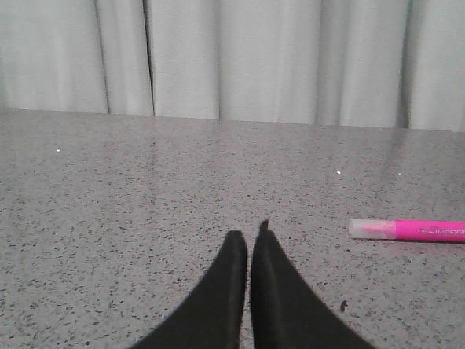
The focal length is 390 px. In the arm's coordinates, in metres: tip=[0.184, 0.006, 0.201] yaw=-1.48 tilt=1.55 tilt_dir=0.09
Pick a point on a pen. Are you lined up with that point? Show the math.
Pen: at (428, 231)
Where the gripper would land if it went straight down: below the picture
Error right in the picture ~ 0.145 m
Error up in the picture ~ 0.169 m
Picture right, in the arm's axes = (cos(yaw), sin(yaw)) = (cos(-1.48), sin(-1.48)) = (0.091, -0.996)
Picture up, in the arm's axes = (-sin(yaw), cos(yaw)) = (0.996, 0.091)
Move = error right * picture right + error up * picture up = 0.145 * (0.091, -0.996) + 0.169 * (0.996, 0.091) = (0.182, -0.129) m
Target = tip + move = (0.184, 0.006) + (0.182, -0.129) = (0.366, -0.123) m
Distance to move = sqrt(0.182**2 + (-0.129)**2) = 0.223 m
Lined up (within 0.02 m)? 0.223 >= 0.02, so no
